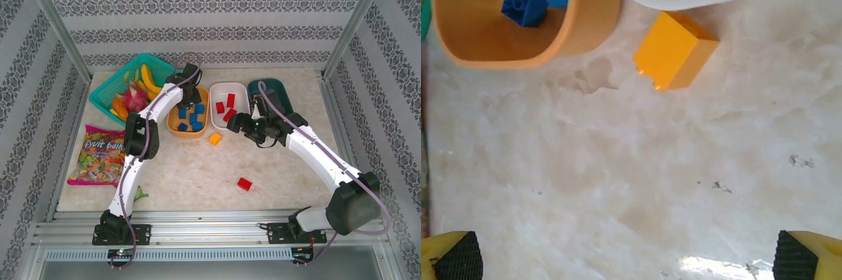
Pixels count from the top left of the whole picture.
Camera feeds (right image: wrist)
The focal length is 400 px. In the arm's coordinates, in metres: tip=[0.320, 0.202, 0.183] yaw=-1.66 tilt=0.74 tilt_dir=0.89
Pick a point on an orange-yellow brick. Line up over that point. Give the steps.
Orange-yellow brick: at (675, 50)
Going straight down, the gripper lands at: (808, 144)
Offset right in the image ~ -0.069 m
Offset up in the image ~ 0.055 m
Image right, in the arm's axes = (cos(yaw), sin(yaw)) = (cos(-1.66), sin(-1.66)) = (-0.089, -0.996)
Image up, in the arm's axes = (-sin(yaw), cos(yaw)) = (0.996, -0.089)
Move = offset right * image right + offset up * image up = -0.069 * (-0.089, -0.996) + 0.055 * (0.996, -0.089) = (0.061, 0.064) m
New position = tip + move = (0.320, 0.202) + (0.061, 0.064) = (0.381, 0.266) m
Length of the move = sqrt(0.061**2 + 0.064**2) = 0.088 m
Lined up already (within 0.02 m)? 0.088 >= 0.02, so no
